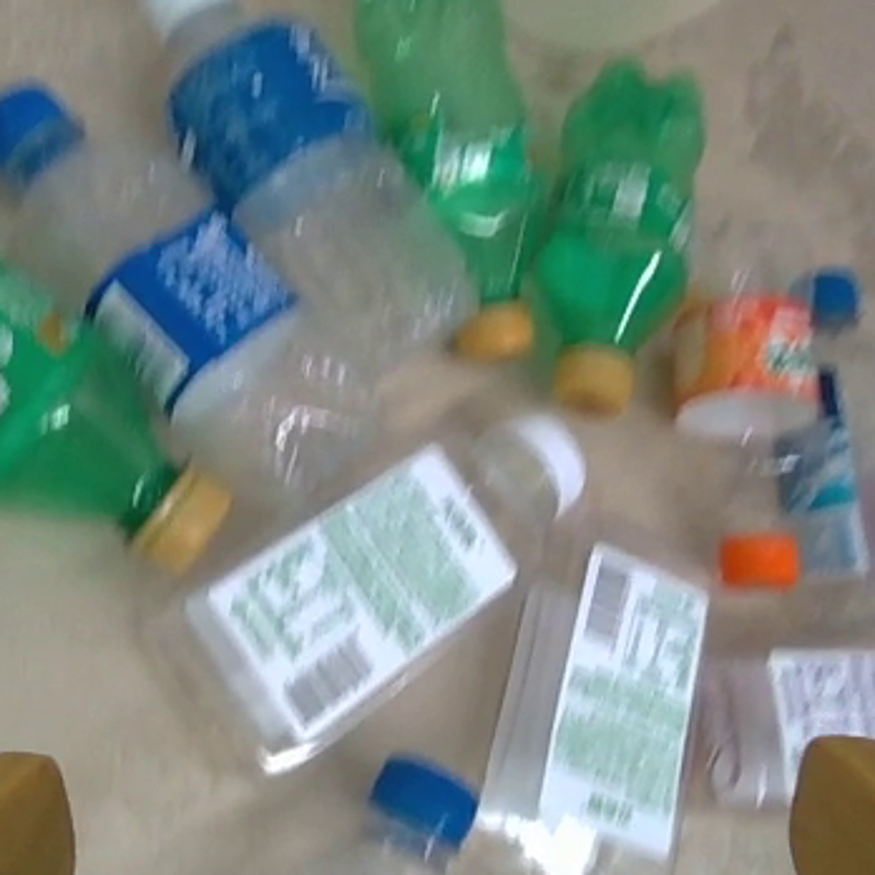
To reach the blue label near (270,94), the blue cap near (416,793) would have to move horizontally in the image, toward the left.
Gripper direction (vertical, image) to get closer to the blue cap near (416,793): down.
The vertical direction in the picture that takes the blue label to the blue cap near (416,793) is down.
